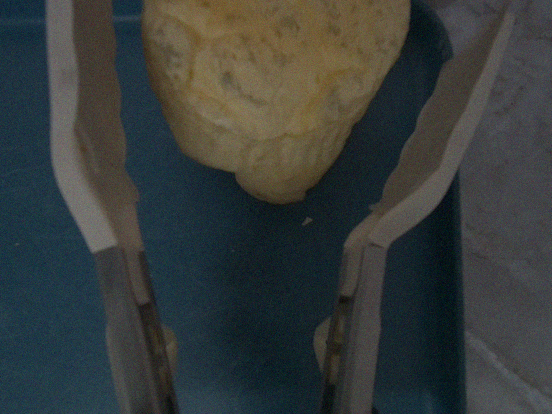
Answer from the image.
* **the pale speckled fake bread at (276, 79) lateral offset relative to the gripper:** Right 0.7 centimeters.
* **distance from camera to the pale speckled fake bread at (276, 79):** 8.3 centimeters.
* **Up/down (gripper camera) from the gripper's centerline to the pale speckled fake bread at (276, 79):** Up.
